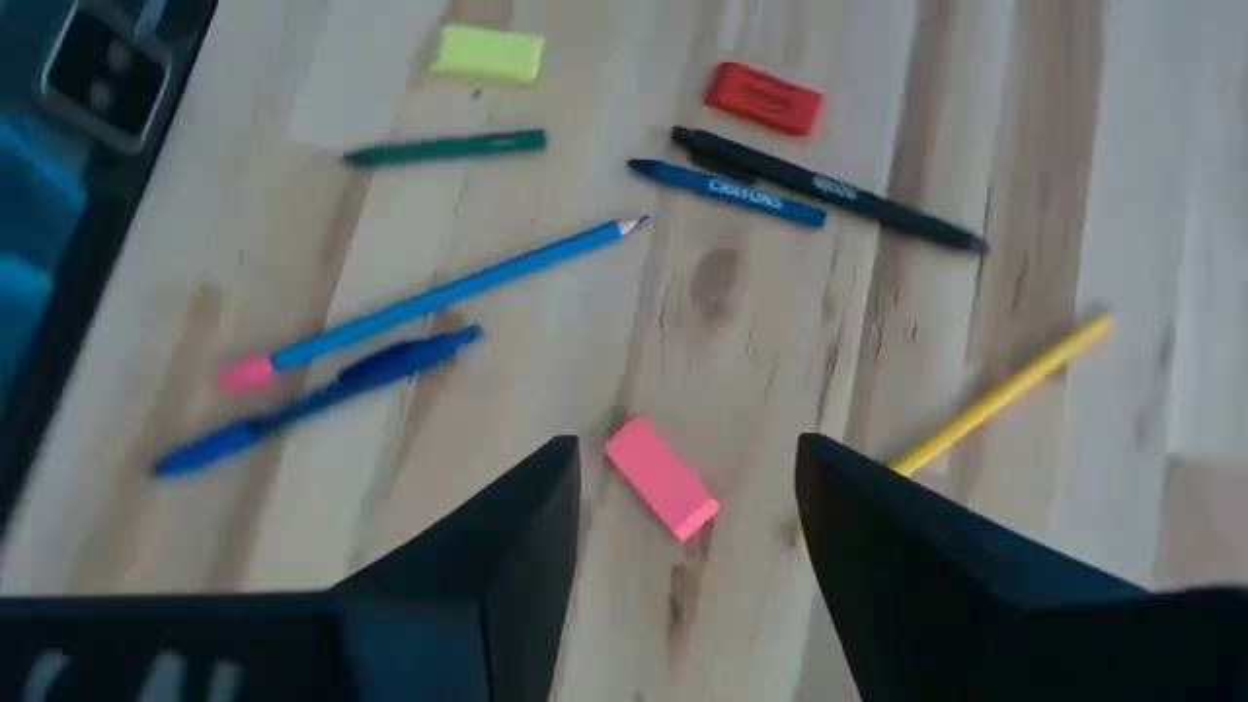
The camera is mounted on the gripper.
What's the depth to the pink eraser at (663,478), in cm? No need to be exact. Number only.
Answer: 25
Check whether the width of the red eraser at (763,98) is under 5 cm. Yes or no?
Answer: Yes
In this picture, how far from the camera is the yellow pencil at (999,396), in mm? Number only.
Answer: 261
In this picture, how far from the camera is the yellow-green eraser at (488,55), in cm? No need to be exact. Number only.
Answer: 28
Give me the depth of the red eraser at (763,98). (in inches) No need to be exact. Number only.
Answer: 11
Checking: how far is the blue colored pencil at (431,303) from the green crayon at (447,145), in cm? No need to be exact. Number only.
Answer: 7
